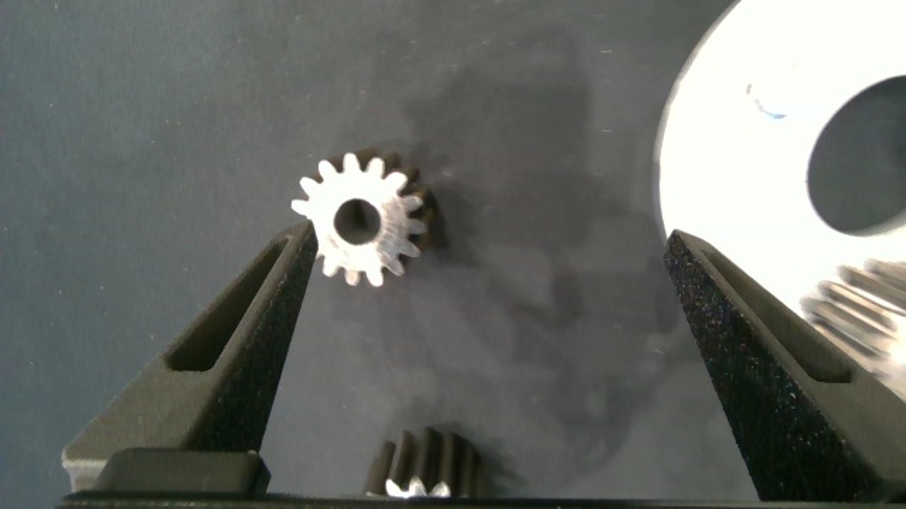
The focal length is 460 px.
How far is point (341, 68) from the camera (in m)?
0.153
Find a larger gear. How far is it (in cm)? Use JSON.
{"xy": [357, 209], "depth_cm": 14.8}
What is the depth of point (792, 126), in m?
0.145
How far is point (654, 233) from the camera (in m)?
0.164
